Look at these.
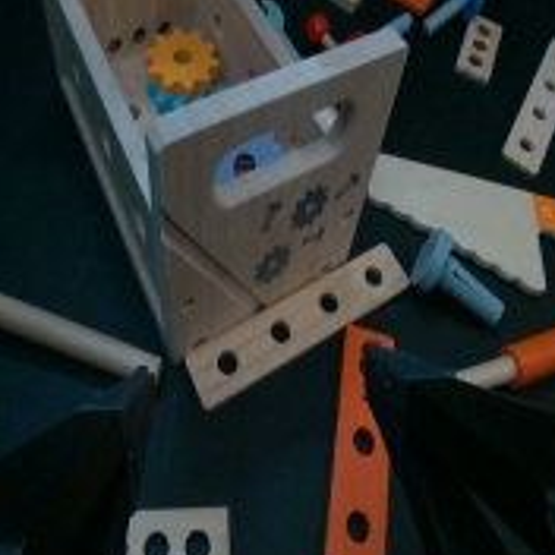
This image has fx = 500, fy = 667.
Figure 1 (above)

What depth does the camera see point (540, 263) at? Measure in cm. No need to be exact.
35

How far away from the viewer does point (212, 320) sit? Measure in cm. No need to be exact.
28

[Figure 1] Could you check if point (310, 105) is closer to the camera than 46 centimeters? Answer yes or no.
yes

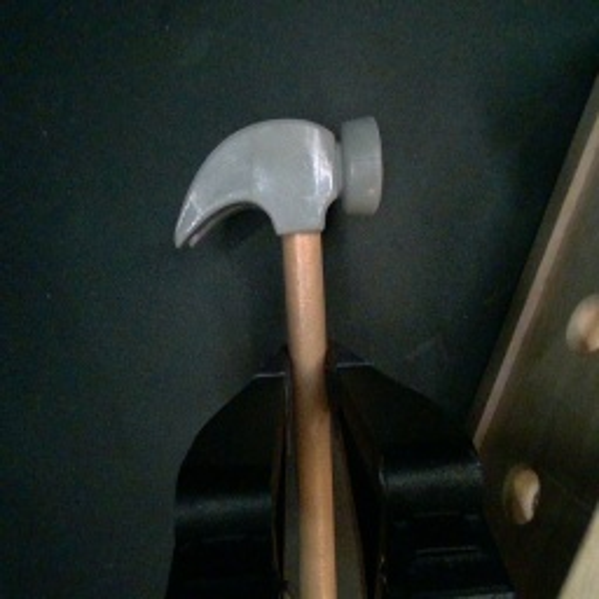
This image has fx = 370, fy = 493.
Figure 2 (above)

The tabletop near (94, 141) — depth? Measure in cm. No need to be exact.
17

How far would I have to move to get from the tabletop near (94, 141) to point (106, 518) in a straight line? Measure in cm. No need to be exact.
14

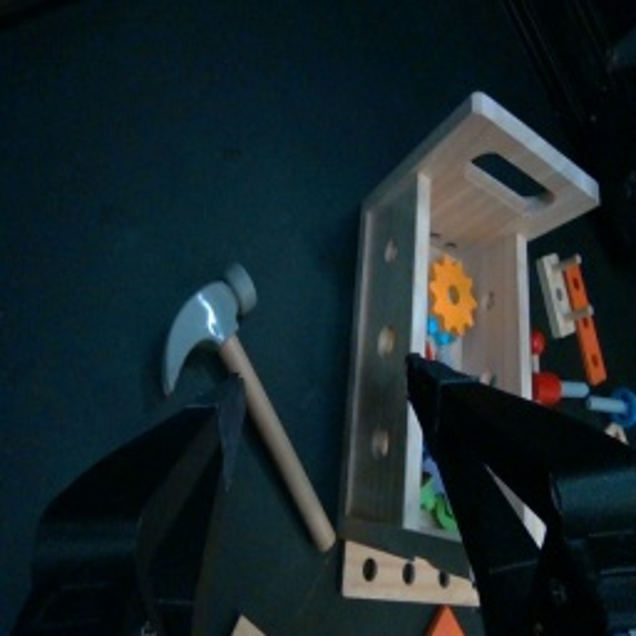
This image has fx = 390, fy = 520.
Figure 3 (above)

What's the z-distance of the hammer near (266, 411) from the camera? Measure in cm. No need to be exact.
26

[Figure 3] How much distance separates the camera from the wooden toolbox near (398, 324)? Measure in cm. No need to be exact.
26

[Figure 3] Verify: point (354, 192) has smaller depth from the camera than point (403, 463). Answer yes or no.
no

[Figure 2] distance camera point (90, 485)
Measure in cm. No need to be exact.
19

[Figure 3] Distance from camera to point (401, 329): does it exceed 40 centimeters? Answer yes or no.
no

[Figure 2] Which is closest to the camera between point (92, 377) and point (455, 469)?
point (455, 469)

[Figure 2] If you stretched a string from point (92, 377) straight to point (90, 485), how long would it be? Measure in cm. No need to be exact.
4

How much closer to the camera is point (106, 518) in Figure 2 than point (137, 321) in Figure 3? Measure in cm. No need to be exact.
5

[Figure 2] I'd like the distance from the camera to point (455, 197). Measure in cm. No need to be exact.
17

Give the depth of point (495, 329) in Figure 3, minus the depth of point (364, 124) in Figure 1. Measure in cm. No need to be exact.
7

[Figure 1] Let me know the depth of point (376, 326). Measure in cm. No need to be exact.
31

